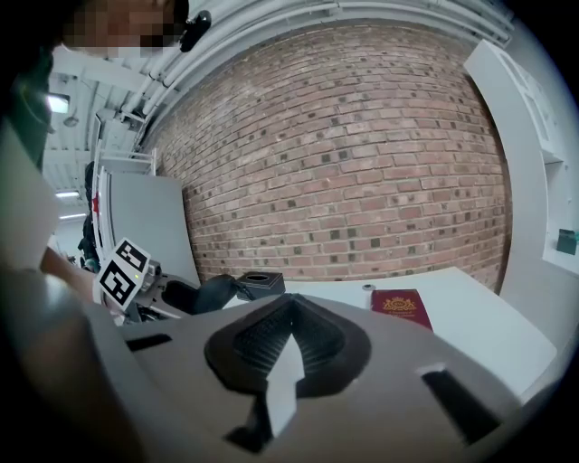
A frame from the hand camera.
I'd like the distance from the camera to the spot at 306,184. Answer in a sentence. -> The depth is 622 mm.
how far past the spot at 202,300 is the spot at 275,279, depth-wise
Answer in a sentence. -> The spot at 275,279 is farther by 341 mm.
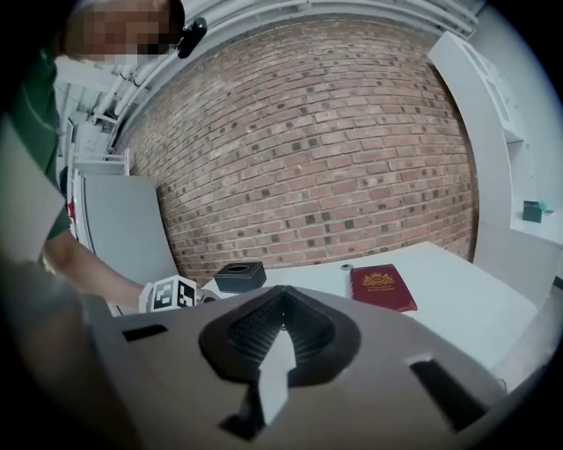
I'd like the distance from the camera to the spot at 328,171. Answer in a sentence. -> The depth is 568 mm.
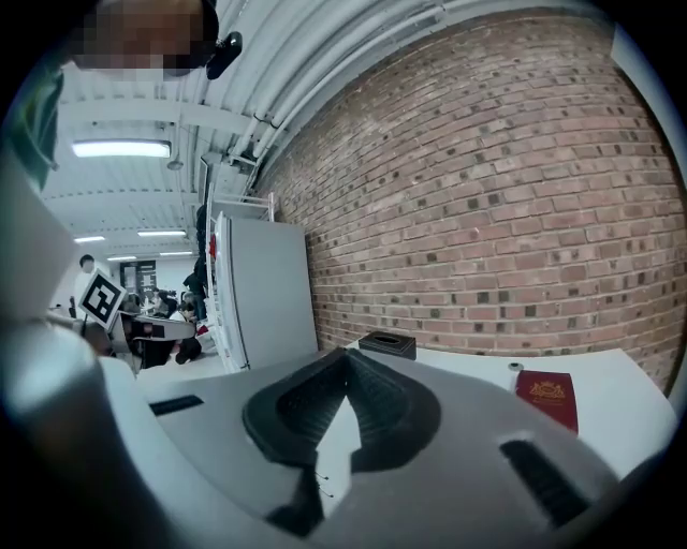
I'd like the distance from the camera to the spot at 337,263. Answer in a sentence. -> The depth is 1008 mm.
